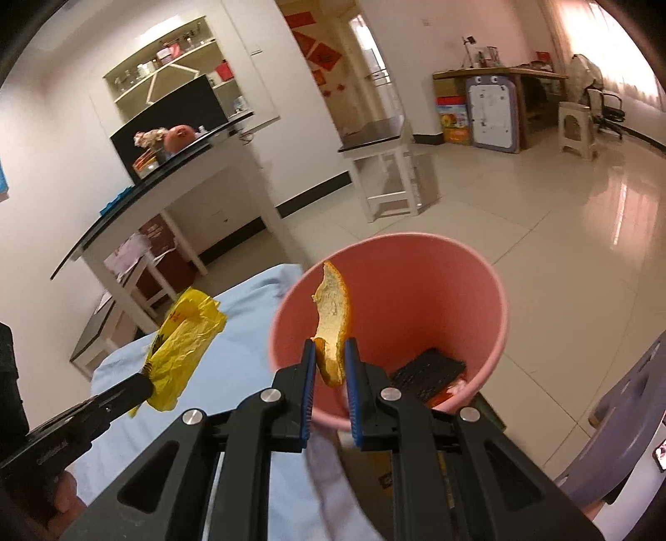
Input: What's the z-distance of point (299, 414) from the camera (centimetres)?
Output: Somewhere near 7.1 centimetres.
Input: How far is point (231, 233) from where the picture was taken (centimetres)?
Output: Close to 185.9 centimetres.
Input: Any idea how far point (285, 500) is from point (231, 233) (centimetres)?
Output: The distance is about 195.4 centimetres.
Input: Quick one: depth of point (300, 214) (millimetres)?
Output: Roughly 1888 millimetres.
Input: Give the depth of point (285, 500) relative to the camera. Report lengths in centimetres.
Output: The depth is 13.4 centimetres.
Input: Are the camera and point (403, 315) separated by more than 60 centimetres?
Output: no
